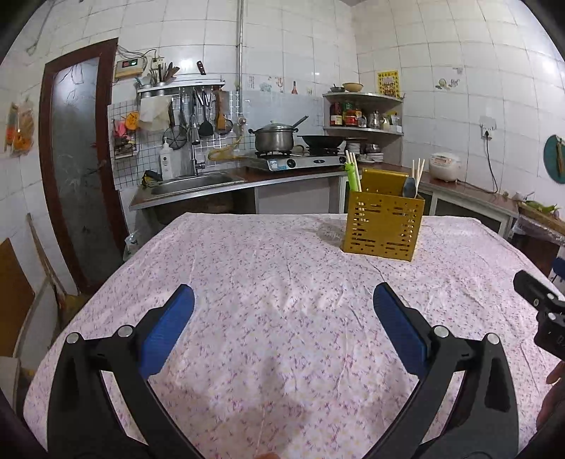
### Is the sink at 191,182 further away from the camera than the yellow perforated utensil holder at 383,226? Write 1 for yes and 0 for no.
1

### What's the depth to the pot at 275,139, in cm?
About 123.8 cm.

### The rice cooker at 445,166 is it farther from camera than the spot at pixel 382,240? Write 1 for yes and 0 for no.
1

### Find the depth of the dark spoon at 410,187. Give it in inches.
Maybe 15.8 in.

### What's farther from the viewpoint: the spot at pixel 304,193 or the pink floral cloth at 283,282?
That's the spot at pixel 304,193.

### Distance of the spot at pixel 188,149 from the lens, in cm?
132.2 cm.

